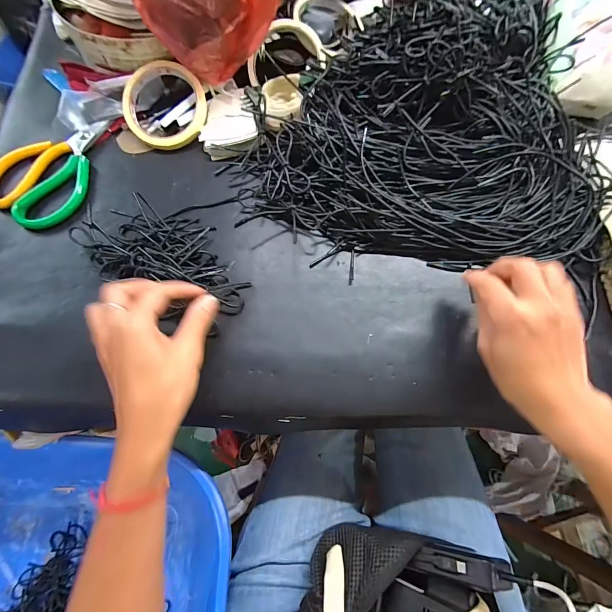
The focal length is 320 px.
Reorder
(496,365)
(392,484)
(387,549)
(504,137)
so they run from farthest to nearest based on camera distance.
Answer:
(392,484) → (504,137) → (387,549) → (496,365)

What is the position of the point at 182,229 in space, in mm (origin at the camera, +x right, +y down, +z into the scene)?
(-129, -79, 337)

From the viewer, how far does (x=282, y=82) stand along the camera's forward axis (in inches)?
14.61

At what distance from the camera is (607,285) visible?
0.330m

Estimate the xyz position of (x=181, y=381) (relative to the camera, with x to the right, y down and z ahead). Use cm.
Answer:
(-8.8, 5.4, 22.4)

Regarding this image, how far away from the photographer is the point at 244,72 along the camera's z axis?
0.387 meters

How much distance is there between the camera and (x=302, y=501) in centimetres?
37.7

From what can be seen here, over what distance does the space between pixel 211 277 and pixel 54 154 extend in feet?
0.794

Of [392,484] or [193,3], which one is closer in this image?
[193,3]

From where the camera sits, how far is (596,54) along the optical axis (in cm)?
33.7

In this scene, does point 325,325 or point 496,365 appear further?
point 325,325

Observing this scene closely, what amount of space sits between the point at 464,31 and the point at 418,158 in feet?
0.379

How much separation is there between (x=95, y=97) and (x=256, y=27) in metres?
0.197

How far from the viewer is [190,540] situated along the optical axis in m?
0.464

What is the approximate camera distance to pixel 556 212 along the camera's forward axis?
0.324 metres

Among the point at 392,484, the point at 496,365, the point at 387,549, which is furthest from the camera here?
the point at 392,484

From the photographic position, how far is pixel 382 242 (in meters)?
0.334

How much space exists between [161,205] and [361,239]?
0.219 m

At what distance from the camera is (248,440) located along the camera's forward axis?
918mm

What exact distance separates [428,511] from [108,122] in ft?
1.937

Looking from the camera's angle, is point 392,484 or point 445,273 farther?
point 392,484

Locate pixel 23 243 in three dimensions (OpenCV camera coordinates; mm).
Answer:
(-301, -66, 341)

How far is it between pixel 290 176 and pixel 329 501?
1.240 feet
